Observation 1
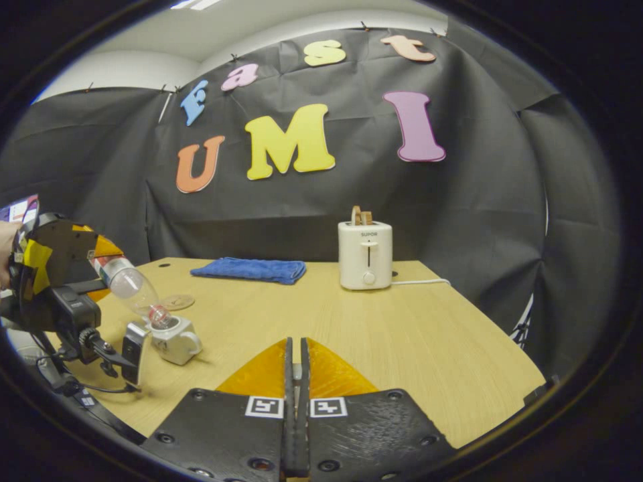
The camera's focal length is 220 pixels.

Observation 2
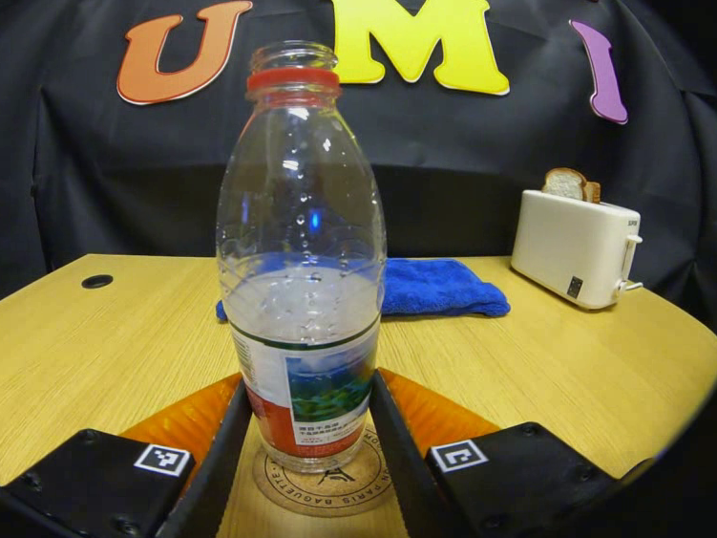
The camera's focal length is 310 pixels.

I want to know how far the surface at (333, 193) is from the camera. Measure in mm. Roughly 87 mm from the viewpoint.
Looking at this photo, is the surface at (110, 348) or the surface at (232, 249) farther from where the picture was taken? The surface at (110, 348) is further.
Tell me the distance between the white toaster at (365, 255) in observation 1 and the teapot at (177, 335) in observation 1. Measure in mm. Approximately 383 mm.
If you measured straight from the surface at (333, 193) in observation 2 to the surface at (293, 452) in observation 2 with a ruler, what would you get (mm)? About 137 mm.
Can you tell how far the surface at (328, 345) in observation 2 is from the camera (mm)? 97 mm from the camera.
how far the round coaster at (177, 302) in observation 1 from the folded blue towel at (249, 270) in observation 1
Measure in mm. Somewhere around 241 mm.
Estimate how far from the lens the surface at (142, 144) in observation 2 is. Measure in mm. Its depth is about 389 mm.
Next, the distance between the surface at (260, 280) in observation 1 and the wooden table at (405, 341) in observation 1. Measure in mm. approx 420 mm
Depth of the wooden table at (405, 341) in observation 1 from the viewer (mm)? The wooden table at (405, 341) in observation 1 sits about 259 mm away.
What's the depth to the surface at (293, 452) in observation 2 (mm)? About 125 mm from the camera.
